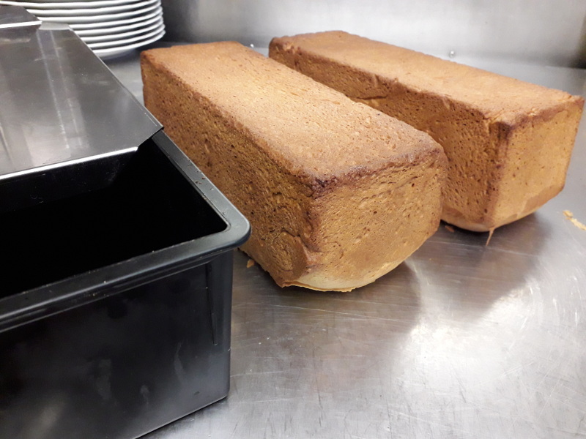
Q1. closer one? the white plate at (116, 22) / the loaf of bread at (458, 117)
(a) the loaf of bread
(b) the white plate
A1. a

